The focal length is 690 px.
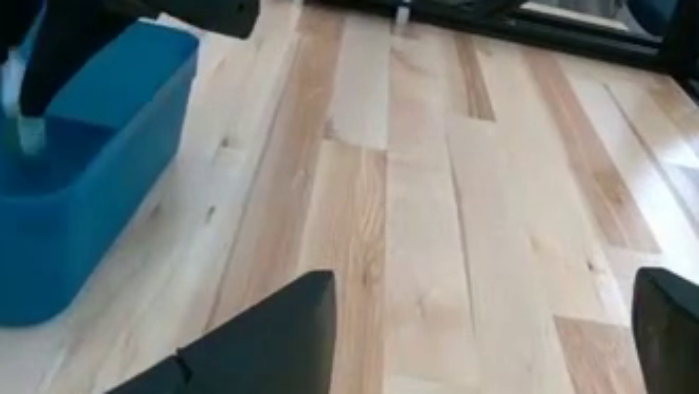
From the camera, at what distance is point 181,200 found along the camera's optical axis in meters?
0.378

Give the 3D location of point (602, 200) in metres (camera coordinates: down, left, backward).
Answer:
(0.002, -0.175, -0.458)

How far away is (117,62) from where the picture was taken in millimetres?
409

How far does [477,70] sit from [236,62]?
223 millimetres

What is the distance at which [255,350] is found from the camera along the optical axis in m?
0.079

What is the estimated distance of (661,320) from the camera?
0.090 meters

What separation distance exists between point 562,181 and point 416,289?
0.181 meters

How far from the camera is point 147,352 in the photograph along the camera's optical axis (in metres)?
0.287

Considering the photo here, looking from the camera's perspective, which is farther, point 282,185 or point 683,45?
point 683,45

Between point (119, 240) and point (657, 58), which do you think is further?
point (657, 58)

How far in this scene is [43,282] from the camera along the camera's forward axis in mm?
277

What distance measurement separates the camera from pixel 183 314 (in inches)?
12.13

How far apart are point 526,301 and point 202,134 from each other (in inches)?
8.85

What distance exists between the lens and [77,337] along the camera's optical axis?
288 mm

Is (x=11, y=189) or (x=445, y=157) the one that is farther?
(x=445, y=157)

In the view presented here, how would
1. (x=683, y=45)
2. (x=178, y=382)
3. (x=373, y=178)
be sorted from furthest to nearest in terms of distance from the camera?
1. (x=683, y=45)
2. (x=373, y=178)
3. (x=178, y=382)

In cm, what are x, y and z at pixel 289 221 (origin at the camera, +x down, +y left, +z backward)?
(1.3, 3.1, -37.9)

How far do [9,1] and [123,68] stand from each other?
7.6cm

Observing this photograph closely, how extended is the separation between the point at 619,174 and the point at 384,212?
8.21 inches

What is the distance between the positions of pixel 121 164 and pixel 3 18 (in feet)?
0.344

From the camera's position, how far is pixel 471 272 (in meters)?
0.366

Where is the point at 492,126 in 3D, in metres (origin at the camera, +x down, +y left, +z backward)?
(-0.056, -0.113, -0.529)

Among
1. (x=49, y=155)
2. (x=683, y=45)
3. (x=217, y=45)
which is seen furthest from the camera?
(x=683, y=45)
